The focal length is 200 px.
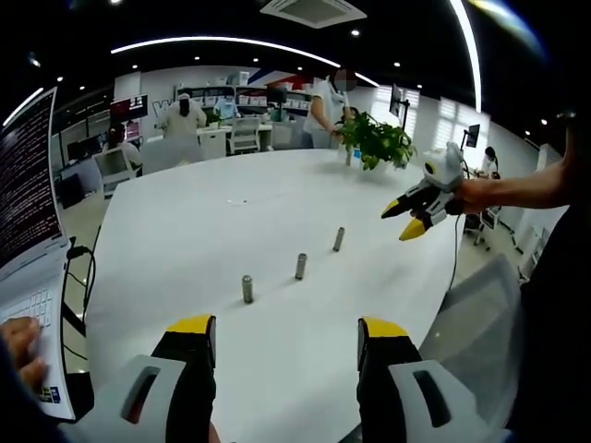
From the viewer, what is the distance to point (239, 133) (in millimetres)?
2723

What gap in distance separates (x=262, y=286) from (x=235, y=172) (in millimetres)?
655

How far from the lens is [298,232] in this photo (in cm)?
48.0

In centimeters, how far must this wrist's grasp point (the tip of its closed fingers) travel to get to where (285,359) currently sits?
16.2

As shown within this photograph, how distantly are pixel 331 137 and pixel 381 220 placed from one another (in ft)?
4.139

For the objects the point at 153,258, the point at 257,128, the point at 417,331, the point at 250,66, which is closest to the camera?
the point at 417,331

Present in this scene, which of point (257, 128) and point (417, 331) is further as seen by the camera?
point (257, 128)

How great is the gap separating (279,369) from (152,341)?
0.196m

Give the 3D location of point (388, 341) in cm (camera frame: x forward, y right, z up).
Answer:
(7.4, 4.7, -5.4)

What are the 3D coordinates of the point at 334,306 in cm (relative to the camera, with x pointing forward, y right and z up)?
(30.6, 7.4, -12.9)

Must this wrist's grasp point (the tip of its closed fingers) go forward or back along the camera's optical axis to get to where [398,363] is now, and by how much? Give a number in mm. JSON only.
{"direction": "back", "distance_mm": 59}

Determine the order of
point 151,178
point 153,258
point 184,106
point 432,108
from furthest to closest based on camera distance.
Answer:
point 432,108 > point 184,106 > point 151,178 > point 153,258

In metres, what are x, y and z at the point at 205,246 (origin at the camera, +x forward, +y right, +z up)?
(0.404, -0.189, -0.037)

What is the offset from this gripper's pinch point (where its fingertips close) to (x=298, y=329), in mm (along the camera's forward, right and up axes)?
(153, 9, -92)

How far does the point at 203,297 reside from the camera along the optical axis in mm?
296

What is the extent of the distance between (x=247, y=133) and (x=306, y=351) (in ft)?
10.376

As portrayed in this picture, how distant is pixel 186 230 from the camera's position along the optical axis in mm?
449

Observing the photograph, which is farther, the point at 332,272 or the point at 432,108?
the point at 432,108

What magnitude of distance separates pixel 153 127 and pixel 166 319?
5865 millimetres

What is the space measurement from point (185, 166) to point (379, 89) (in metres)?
6.309

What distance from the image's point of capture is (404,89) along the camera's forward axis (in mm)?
4014

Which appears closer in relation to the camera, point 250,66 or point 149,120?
point 149,120

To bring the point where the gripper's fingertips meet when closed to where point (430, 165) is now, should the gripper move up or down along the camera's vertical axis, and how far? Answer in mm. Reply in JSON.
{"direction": "up", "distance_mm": 170}

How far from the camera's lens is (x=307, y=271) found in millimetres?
373

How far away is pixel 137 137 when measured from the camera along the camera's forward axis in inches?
83.38

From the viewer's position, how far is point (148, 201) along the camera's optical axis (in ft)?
1.853

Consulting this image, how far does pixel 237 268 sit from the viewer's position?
363 millimetres
